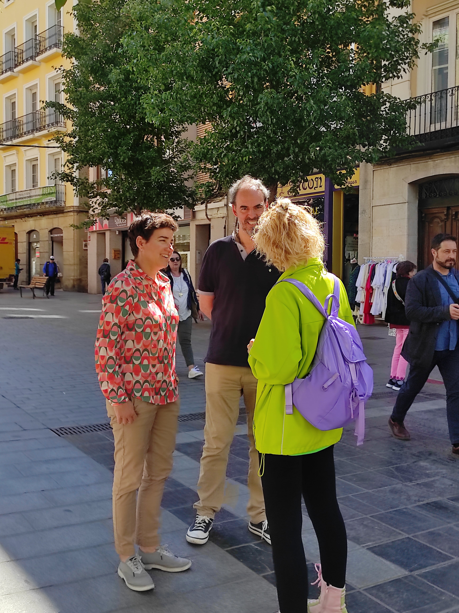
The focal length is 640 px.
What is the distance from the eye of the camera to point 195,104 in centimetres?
1242

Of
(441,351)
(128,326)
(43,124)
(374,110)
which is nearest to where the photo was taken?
(128,326)

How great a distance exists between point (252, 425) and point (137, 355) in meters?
0.88

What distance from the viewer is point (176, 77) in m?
12.2

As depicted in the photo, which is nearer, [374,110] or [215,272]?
[215,272]

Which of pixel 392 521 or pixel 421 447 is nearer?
pixel 392 521

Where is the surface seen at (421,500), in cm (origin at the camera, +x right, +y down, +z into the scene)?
(129, 131, 430)

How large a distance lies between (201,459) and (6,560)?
1.16m

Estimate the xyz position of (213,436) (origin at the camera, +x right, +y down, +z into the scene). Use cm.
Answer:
(-9, 74, 366)

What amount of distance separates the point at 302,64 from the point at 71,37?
8.75m

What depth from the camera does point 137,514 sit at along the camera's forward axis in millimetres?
3262

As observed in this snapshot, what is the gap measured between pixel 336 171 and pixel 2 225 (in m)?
29.2

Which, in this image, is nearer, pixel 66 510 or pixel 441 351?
pixel 66 510

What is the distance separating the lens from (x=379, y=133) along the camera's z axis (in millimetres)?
12875

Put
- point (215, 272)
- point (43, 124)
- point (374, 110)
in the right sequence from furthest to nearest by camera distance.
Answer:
point (43, 124)
point (374, 110)
point (215, 272)

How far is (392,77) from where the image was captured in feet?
43.0

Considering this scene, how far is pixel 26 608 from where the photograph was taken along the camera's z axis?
2.88m

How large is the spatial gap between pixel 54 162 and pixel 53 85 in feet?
14.1

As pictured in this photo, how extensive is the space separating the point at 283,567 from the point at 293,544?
95mm

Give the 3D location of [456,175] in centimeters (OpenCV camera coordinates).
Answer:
(524, -302, 1473)

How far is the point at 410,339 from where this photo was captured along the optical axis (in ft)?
18.7

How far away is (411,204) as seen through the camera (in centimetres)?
1584

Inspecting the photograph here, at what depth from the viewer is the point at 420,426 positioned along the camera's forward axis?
6.41m
